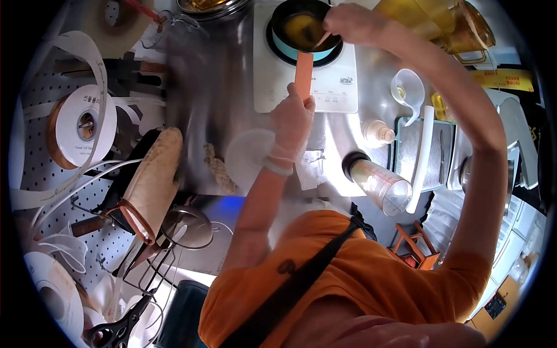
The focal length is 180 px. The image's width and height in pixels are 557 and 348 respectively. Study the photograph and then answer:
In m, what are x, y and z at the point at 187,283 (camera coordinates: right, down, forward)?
(-0.254, 0.317, 0.359)

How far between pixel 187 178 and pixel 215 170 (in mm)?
289

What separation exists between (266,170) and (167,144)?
0.193 metres

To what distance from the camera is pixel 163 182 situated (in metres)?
0.266

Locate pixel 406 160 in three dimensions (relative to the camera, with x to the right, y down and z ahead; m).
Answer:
(0.434, -0.023, 0.504)

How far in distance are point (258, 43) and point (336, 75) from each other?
0.730 feet

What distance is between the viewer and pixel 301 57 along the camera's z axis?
12.56 inches

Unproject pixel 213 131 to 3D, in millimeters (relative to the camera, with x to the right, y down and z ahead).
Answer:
(-306, -161, 754)

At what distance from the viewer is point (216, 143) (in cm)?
77.1

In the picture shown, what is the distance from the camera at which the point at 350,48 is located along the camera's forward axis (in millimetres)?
382

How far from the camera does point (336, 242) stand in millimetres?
297

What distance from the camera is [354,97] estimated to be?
42.4cm

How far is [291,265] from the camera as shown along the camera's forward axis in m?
0.230

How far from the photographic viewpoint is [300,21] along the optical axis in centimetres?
34.6

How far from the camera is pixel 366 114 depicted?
0.489 metres

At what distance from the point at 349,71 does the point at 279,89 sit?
0.198 meters
